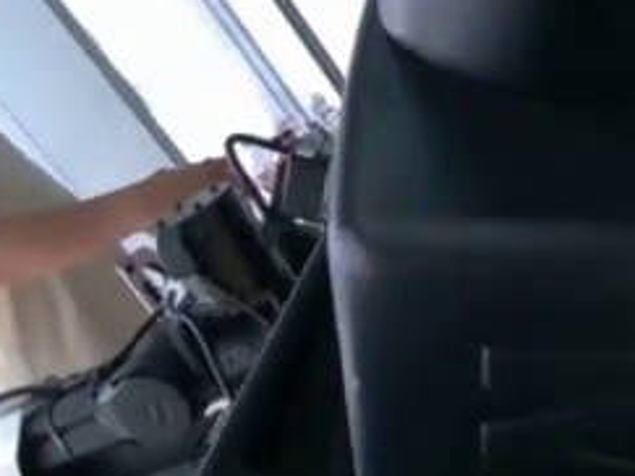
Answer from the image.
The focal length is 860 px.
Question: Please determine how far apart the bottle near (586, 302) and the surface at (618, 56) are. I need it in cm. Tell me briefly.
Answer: 2.0cm

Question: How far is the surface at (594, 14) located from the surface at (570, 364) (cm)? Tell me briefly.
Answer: About 2.6cm, straight-line.

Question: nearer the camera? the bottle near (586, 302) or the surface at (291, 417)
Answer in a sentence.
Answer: I'd say the bottle near (586, 302).

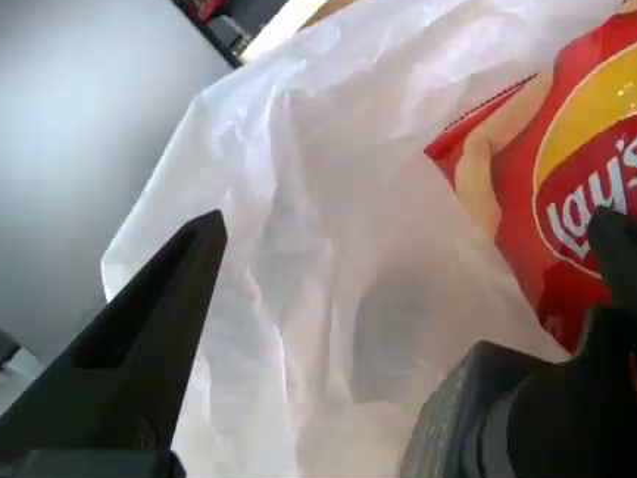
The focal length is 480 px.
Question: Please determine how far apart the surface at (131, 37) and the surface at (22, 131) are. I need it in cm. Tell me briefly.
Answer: 15.7cm

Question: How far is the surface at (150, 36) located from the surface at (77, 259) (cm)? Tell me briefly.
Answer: About 28.5cm, straight-line.

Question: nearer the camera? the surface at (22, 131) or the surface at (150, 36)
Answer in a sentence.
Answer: I'd say the surface at (150, 36).

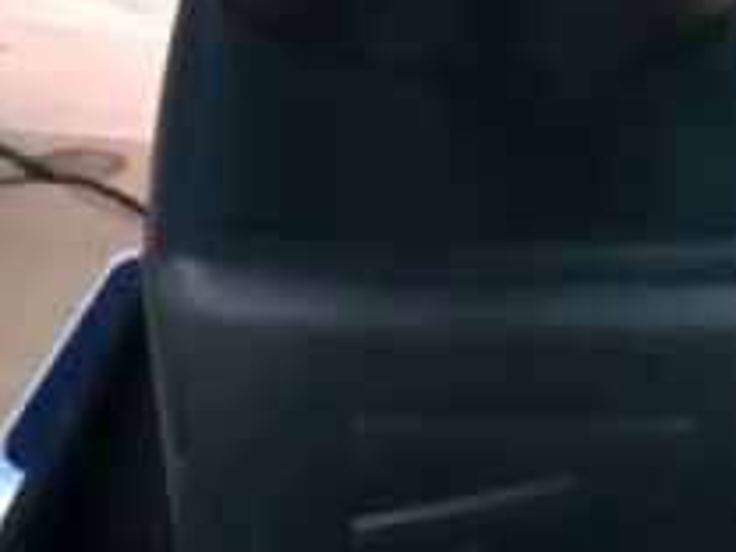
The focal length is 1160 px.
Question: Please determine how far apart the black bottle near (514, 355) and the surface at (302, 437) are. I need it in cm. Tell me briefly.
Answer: 1.2cm

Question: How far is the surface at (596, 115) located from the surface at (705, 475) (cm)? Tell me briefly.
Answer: About 2.1cm, straight-line.

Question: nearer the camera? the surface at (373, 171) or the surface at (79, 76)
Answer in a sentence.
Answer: I'd say the surface at (373, 171).

